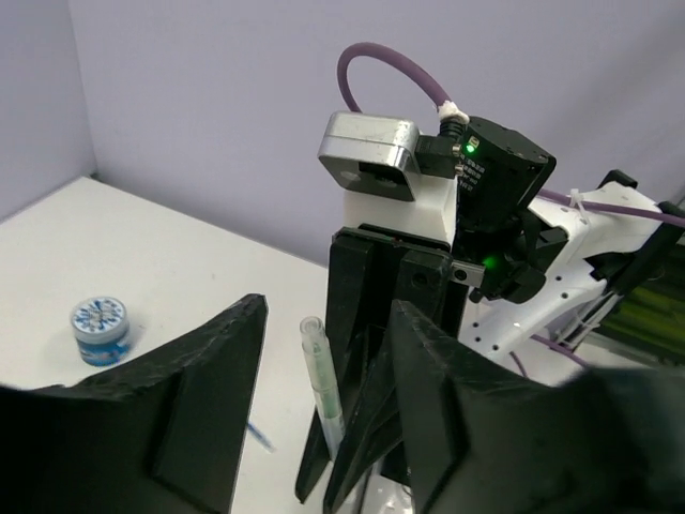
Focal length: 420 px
[request] What's the z-distance of the point at x=319, y=260 from the camera? [cm] Tell me briefly.
[reply] 86.4 centimeters, roughly.
[request] Could you estimate how far the point at x=544, y=133 is from the camera? [cm] Answer in a sentence.
[reply] It's about 61.3 centimeters away.
[request] Where along the depth axis is the point at x=396, y=488, counting from the camera? [cm] Answer in a sentence.
[reply] I'd estimate 52.3 centimeters.
[request] Give the depth of the point at x=244, y=287 relative to the camera. [cm] Answer in a sentence.
[reply] The camera is 72.3 centimeters from the point at x=244, y=287.
[request] How far is the point at x=319, y=260 to the point at x=244, y=287? [cm] Tell me briefly.
[reply] Approximately 19.1 centimeters.
[request] Depth of the point at x=453, y=189 from the viewer? [cm] Tell me briefly.
[reply] Somewhere near 20.4 centimeters.
